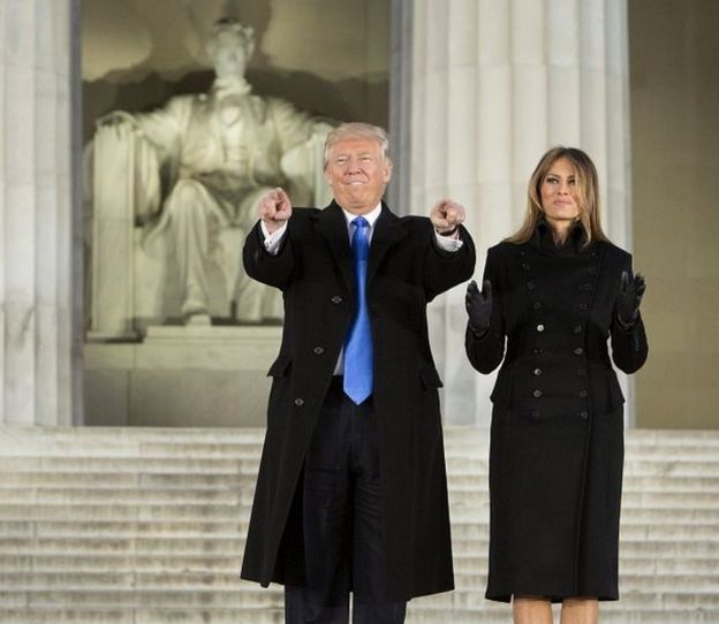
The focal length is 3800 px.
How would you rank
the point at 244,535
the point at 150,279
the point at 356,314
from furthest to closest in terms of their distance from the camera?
the point at 150,279
the point at 244,535
the point at 356,314

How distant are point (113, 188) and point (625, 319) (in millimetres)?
24810

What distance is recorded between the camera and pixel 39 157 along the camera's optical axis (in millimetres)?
26016

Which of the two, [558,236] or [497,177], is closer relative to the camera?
[558,236]

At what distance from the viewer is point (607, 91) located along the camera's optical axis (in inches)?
1042

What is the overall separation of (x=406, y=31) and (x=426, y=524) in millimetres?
19568

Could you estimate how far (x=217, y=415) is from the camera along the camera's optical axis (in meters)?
35.4

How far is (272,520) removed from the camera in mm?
11242

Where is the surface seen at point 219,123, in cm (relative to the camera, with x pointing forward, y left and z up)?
(3662, 135, 182)

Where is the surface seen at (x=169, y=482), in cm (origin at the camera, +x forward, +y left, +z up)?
(2117, 106, -95)

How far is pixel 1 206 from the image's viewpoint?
25500mm

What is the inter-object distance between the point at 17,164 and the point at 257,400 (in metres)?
9.92

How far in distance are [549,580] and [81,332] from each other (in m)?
16.5

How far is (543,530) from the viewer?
40.0 feet

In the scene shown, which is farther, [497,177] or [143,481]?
[497,177]

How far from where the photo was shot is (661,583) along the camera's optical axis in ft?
63.8

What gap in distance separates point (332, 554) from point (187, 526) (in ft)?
29.8

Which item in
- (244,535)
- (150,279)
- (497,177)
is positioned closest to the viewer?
(244,535)

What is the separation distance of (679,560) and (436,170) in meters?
6.81

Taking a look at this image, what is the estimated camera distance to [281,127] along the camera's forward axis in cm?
3697

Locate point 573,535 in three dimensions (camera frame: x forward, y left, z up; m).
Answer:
(12.18, -0.69, -0.72)

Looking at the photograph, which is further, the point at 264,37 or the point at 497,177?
the point at 264,37

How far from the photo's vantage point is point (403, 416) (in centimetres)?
1120
